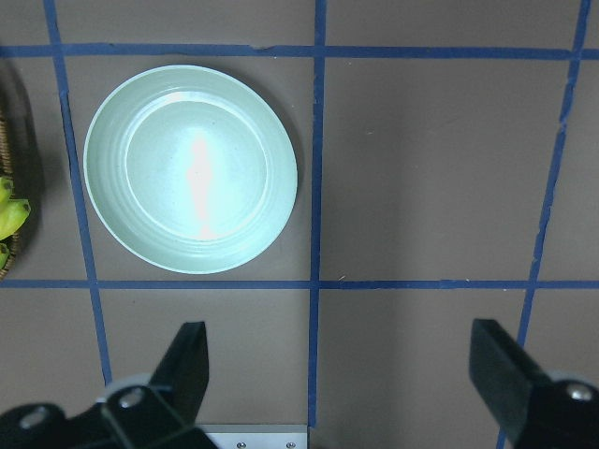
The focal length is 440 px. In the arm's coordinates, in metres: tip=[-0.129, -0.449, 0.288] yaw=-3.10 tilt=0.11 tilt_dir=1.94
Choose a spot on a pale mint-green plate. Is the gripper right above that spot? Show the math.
Pale mint-green plate: at (190, 168)
Where the gripper would land: (314, 174)
Offset right in the picture ≈ -0.121 m
Offset up in the picture ≈ 0.009 m
Picture right, in the arm's axes = (cos(yaw), sin(yaw)) = (cos(-3.10), sin(-3.10)) = (-0.999, -0.042)
Picture up, in the arm's axes = (-sin(yaw), cos(yaw)) = (0.042, -0.999)
Move = offset right × picture right + offset up × picture up = -0.121 × (-0.999, -0.042) + 0.009 × (0.042, -0.999) = (0.121, -0.004) m
Target = tip + move = (-0.129, -0.449) + (0.121, -0.004) = (-0.008, -0.453) m
Length of the move = √(0.121² + (-0.004)²) = 0.121 m
Lined up (within 0.02 m)? 0.121 ≥ 0.02, so no
